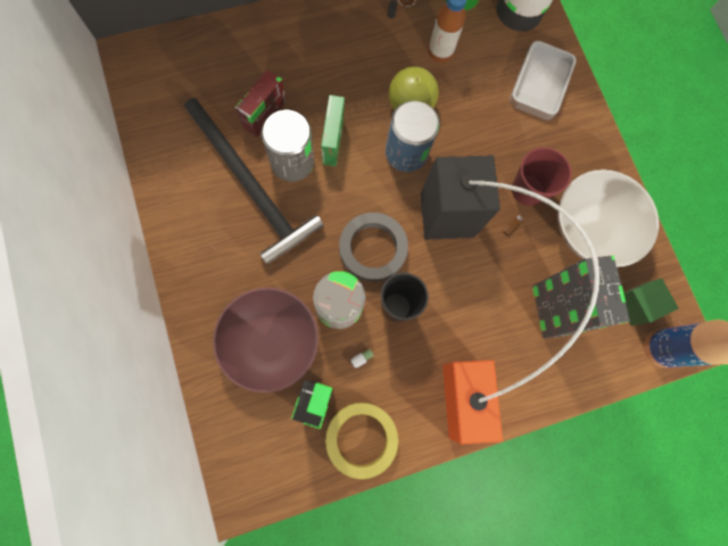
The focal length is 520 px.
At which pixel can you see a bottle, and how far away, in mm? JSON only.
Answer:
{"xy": [447, 30], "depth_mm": 855}

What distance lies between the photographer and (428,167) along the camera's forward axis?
89.3 centimetres

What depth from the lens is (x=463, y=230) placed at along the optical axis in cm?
82.1

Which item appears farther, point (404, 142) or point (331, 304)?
point (404, 142)

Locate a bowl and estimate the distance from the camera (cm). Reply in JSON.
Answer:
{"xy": [609, 216], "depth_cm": 88.6}

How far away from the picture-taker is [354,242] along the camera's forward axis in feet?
2.81

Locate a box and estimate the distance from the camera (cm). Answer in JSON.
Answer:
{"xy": [332, 131], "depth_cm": 82.3}

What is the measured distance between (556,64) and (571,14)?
968 mm

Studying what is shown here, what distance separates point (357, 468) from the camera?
759 mm

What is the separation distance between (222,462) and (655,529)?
123.2 centimetres

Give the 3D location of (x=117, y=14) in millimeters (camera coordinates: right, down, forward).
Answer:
(-417, -438, 875)

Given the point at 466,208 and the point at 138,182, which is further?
the point at 138,182

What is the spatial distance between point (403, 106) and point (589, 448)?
43.99 inches

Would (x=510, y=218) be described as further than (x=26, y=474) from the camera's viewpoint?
Yes

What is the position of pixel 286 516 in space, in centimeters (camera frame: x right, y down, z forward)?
(-11.5, 35.9, 76.1)

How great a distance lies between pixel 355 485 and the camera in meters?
0.78

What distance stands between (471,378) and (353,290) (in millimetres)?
211

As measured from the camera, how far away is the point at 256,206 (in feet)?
2.83

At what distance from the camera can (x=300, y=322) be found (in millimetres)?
809

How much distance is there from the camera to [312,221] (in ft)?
2.74
